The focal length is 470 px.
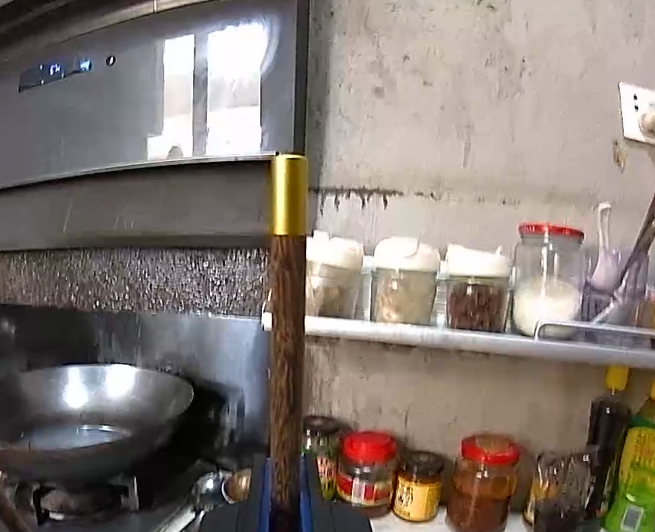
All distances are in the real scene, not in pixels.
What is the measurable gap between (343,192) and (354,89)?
0.16 m

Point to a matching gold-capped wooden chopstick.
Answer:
(288, 411)

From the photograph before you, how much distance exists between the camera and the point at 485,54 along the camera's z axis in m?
0.62

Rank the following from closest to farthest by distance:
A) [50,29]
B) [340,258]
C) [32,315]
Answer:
[340,258] < [50,29] < [32,315]

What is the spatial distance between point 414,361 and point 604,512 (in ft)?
1.24

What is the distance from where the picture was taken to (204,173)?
2.222 ft

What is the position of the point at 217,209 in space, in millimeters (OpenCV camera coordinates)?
(-159, -85, 674)

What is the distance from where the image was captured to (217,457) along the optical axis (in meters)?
0.72

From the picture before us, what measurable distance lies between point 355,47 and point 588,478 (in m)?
0.70

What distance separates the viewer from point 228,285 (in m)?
0.71

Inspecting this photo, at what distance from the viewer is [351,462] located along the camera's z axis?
603 millimetres

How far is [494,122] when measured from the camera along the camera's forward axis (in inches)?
24.48

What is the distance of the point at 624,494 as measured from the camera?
0.53 metres

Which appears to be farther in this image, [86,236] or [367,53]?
[86,236]

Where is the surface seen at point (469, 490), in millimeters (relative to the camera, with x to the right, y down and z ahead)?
(196, 288, 554)

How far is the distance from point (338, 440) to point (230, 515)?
0.58 m

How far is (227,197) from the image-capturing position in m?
0.67

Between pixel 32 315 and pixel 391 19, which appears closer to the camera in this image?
pixel 391 19
